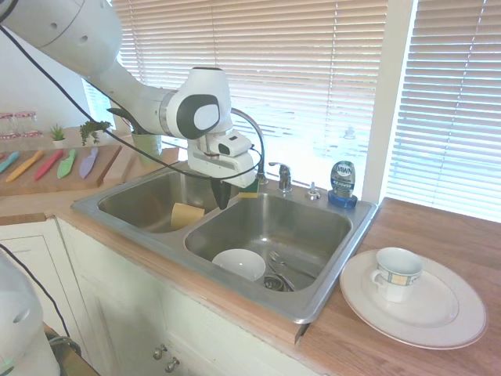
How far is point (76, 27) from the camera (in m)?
0.372
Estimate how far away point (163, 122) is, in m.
0.586
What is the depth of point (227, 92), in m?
0.651
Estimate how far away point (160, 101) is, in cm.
58.8
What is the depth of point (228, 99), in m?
0.661
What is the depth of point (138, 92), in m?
0.606
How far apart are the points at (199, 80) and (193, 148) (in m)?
0.198
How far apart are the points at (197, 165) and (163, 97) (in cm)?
22.6
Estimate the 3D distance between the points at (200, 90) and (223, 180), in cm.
22.9
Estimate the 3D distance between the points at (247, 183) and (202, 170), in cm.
14.4
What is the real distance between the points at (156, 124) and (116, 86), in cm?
9.5
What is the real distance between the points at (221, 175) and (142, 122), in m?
0.211
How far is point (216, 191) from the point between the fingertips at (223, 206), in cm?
5.0
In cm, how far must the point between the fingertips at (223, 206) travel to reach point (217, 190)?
5.2
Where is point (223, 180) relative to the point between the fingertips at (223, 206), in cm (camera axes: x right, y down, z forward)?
0.6, -6.6, -6.5
